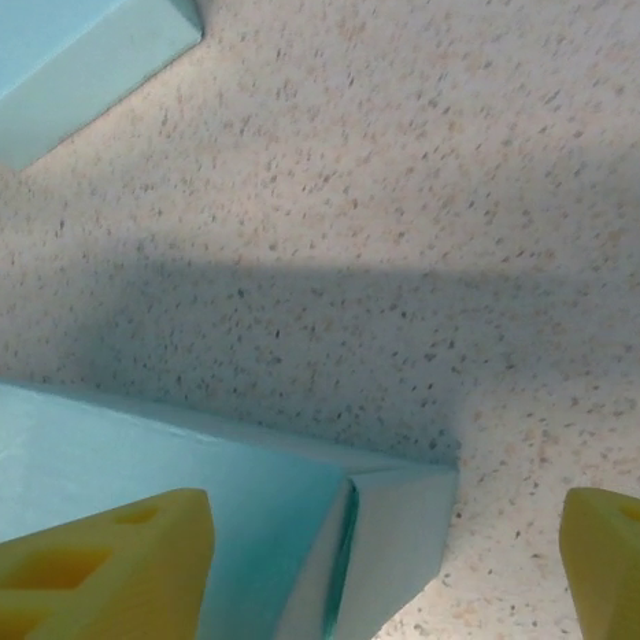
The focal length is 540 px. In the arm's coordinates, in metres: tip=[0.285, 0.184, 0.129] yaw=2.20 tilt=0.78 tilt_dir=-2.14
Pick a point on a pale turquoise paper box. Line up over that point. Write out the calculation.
Pale turquoise paper box: pixel (36, 56)
Spot straight below the gripper: (492, 483)
Offset right in the picture ≈ -0.216 m
Offset up in the picture ≈ 0.214 m
Picture right, in the arm's axes = (cos(yaw), sin(yaw)) = (cos(2.20), sin(2.20)) = (-0.589, 0.808)
Picture up, in the arm's axes = (-sin(yaw), cos(yaw)) = (-0.808, -0.589)
Move = offset right * picture right + offset up * picture up = -0.216 * (-0.589, 0.808) + 0.214 * (-0.808, -0.589) = (-0.046, -0.301) m
Goal = tip + move = (0.285, 0.184) + (-0.046, -0.301) = (0.239, -0.117) m
Length of the move = sqrt((-0.046)^2 + (-0.301)^2) = 0.304 m
Lined up before moving (within 0.02 m)? 0.304 >= 0.02, so no
